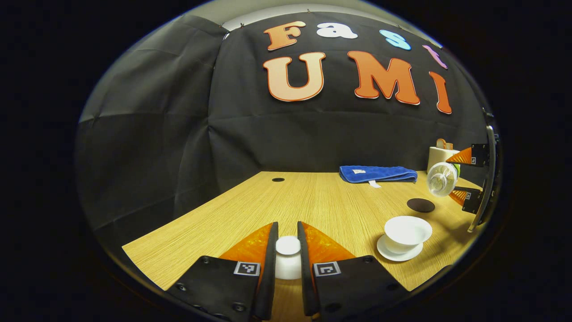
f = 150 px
Say the depth of the teacup lid at (288, 245).
Answer: 9.9 cm
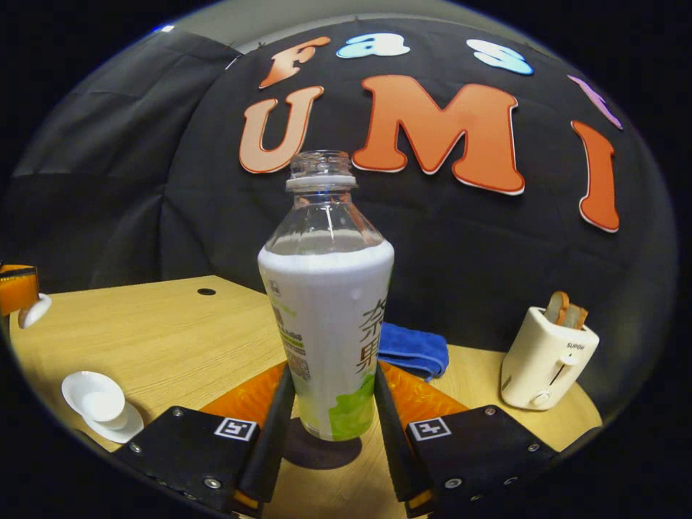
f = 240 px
Say the depth of the spot at (321, 432).
Answer: 12.0 cm
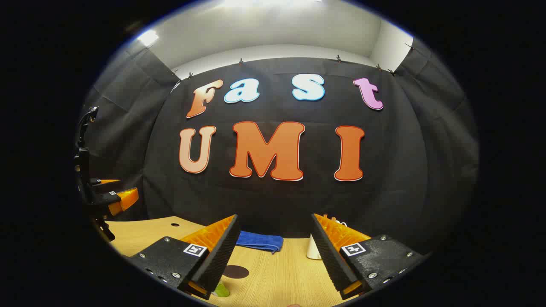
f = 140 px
Say the depth of the blue cloth at (259, 240).
Answer: 51.8 cm
